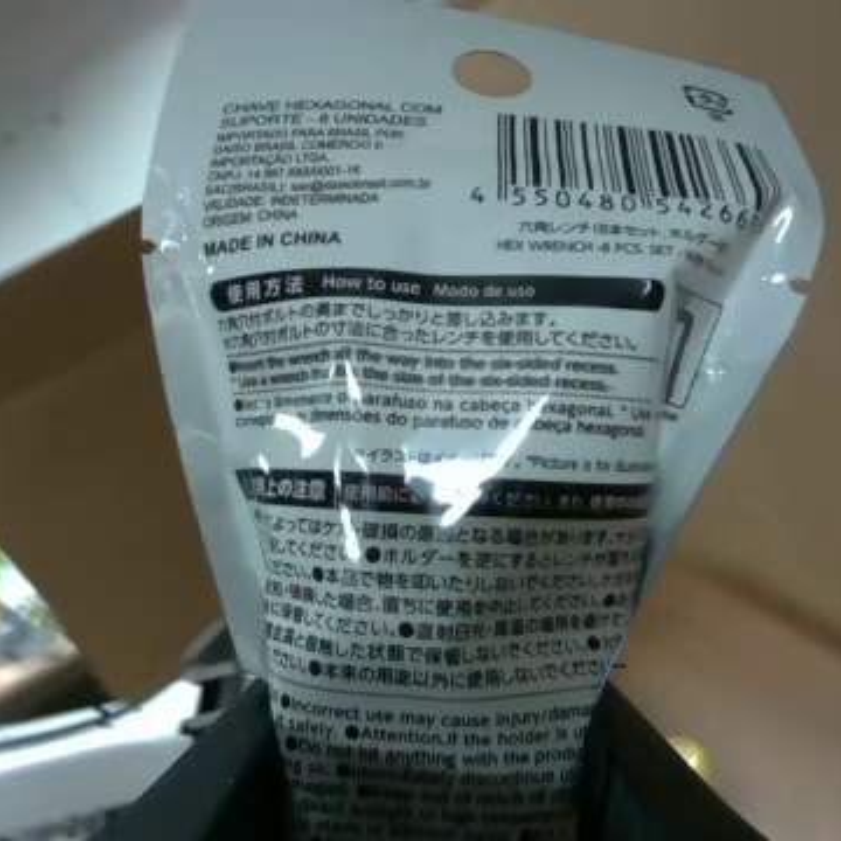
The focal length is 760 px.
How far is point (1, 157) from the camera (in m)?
2.006
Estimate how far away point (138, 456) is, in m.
1.049
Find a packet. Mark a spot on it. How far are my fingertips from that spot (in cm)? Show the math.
Where the fingertips would meet: pixel (432, 697), depth ≈ 9.5 cm
Packet: pixel (475, 302), depth ≈ 7.6 cm
Forward = object depth - fingertip depth = 7.6 - 9.5 = -1.9 cm
Right of the fingertips ≈ 0.4 cm
Down from the fingertips ≈ -4.7 cm
Distance = sqrt(forward^2 + right^2 + down^2) = sqrt((-1.9)^2 + 0.4^2 + (-4.7)^2) = 5.1 cm
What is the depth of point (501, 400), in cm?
7.5
